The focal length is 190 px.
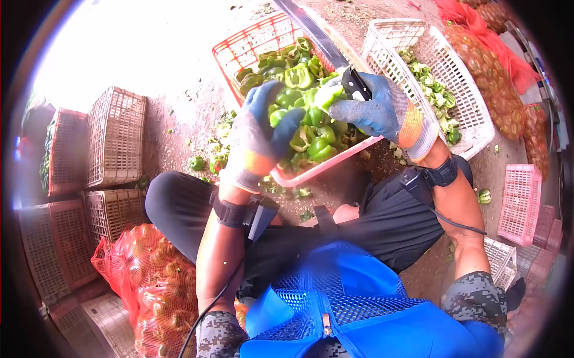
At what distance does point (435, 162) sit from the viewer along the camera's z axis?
0.638 feet

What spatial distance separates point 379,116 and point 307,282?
0.316 m

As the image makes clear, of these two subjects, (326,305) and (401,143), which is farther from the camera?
(326,305)

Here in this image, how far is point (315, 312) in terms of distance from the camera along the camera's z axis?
238 mm

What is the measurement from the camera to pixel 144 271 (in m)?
0.462

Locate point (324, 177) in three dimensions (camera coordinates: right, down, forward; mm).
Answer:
(118, -53, 683)

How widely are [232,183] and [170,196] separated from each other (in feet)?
0.464

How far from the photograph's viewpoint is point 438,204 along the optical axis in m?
0.241

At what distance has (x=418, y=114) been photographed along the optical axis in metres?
0.172

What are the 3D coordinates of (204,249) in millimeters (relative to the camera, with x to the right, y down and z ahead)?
(-147, 96, 268)

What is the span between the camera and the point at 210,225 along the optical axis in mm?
268

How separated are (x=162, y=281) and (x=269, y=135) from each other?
0.657 m

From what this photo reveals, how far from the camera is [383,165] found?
2.163 ft

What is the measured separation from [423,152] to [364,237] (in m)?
0.205

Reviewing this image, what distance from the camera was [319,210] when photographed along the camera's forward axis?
1.487 ft

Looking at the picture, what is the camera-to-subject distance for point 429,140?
0.570 feet

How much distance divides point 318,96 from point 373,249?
0.308 m

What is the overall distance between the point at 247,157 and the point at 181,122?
0.721 m

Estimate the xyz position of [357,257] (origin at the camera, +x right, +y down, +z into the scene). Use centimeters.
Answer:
(13.5, 14.0, 35.3)

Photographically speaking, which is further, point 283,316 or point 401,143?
point 283,316
